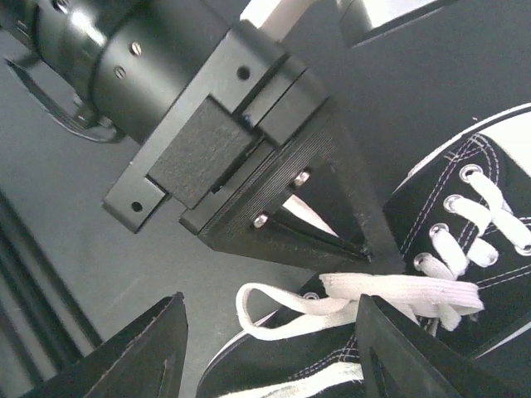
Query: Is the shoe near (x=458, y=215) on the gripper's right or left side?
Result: Right.
